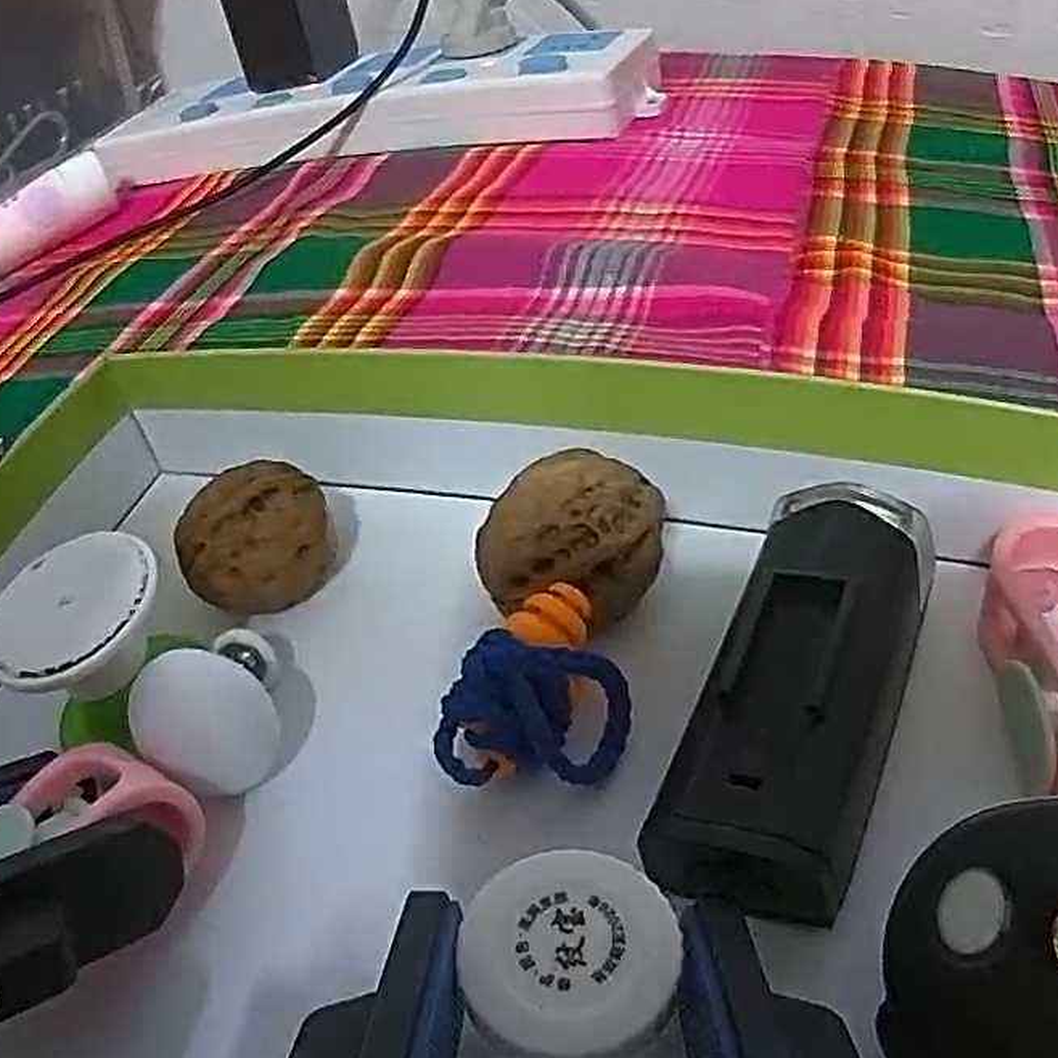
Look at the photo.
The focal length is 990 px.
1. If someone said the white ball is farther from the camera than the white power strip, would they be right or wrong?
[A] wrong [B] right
A
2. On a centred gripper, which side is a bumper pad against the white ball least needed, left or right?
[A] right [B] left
A
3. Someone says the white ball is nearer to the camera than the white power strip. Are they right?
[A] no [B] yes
B
